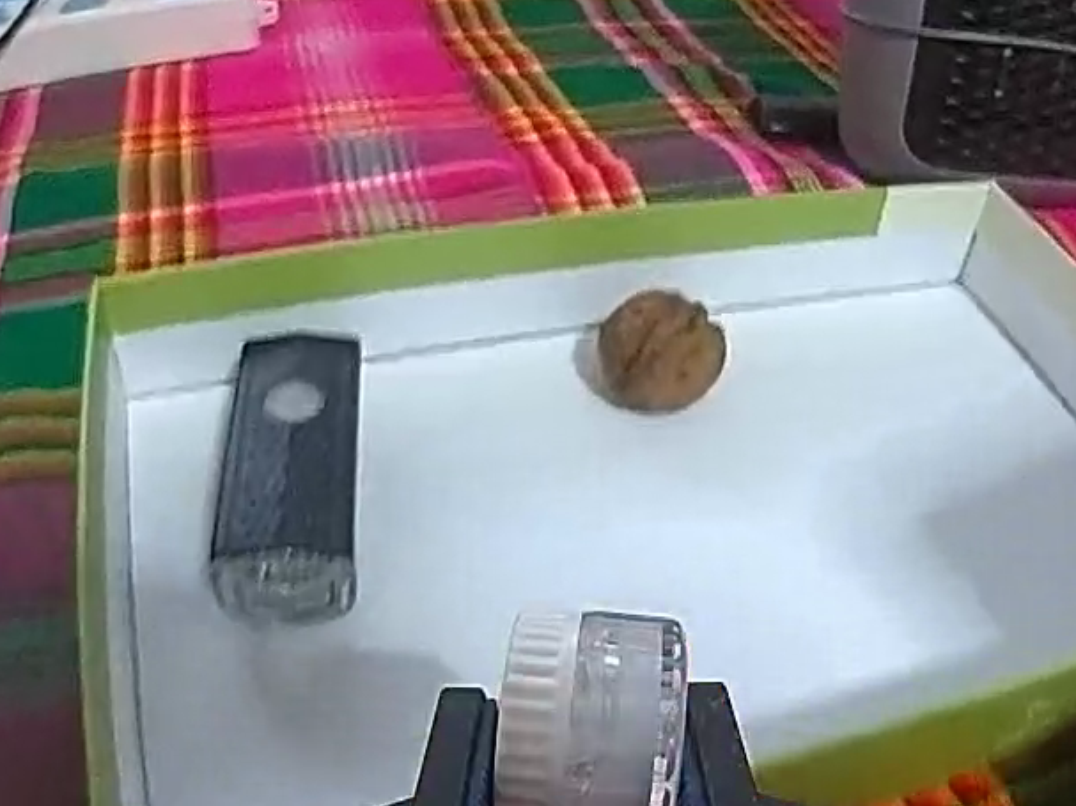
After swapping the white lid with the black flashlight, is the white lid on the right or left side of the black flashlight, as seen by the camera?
Left
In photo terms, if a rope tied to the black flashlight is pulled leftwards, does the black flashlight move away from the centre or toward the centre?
Away from the centre
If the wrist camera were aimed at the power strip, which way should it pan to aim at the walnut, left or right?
Right
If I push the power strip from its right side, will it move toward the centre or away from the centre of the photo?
Away from the centre
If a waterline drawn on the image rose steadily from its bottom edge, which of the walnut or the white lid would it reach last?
The walnut
